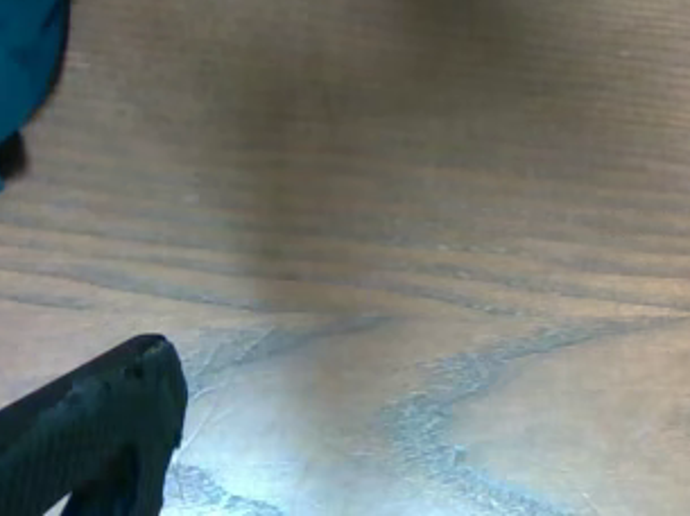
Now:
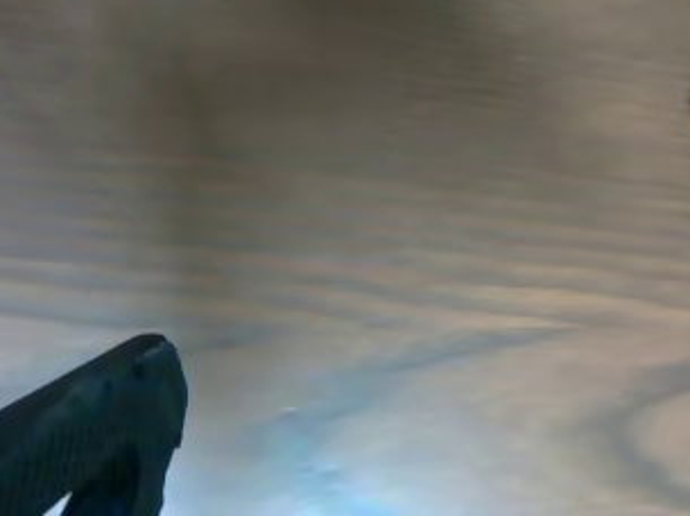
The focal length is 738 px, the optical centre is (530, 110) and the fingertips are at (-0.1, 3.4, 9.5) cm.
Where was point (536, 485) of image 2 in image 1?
[659, 474]
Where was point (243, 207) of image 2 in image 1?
[368, 198]
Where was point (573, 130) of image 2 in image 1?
[680, 120]
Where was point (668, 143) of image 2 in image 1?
out of view
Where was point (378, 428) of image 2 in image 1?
[505, 413]
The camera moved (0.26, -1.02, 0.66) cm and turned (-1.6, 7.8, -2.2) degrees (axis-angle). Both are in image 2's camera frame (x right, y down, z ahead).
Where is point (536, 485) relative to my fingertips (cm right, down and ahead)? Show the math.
Match in image 1: (659, 474)
Lens distortion: small
With the camera's turn undone = (659, 474) rotated by (1.6, -7.8, 2.2) degrees = (543, 447)
Disparity in y = 447 - 485 = -38 px
Pixels from centre = 447 - 110 = 337 px
Depth = (focal length * move down - pixels from centre * move ahead) / disparity = (738 * (-1.02) - 337 * 0.66) / (-38) = (-752.76 - 222.42) / (-38) = -975.18 / (-38) = 25.7 cm
Right of the camera = (x - centre x) * depth / focal length = (536 - 530) * 25.7 / 738 = 0.2 cm
Down from the camera = (y - centre y) * depth / focal length = (485 - 110) * 25.7 / 738 = 13.1 cm
From the fingertips = (right, down, depth) - fingertips = (0.2, 13.1, 25.7) - (-0.1, 3.4, 9.5) = (0.3, 9.7, 16.2) cm
Between the fingers? no
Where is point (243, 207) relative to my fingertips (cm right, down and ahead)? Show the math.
Match in image 1: (368, 198)
Lens distortion: small
With the camera's turn undone = (368, 198) rotated by (1.6, -7.8, 2.2) degrees = (256, 172)
Disparity in y = 172 - 207 = -35 px
Pixels from centre = 172 - 110 = 62 px
Depth = (focal length * move down - pixels from centre * move ahead) / disparity = (738 * (-1.02) - 62 * 0.66) / (-35) = (-752.76 - 40.92) / (-35) = -793.68 / (-35) = 22.7 cm
Right of the camera = (x - centre x) * depth / focal length = (243 - 530) * 22.7 / 738 = -8.8 cm
Down from the camera = (y - centre y) * depth / focal length = (207 - 110) * 22.7 / 738 = 3.0 cm
From the fingertips = (right, down, depth) - fingertips = (-8.8, 3.0, 22.7) - (-0.1, 3.4, 9.5) = (-8.7, -0.4, 13.2) cm
Between the fingers? no
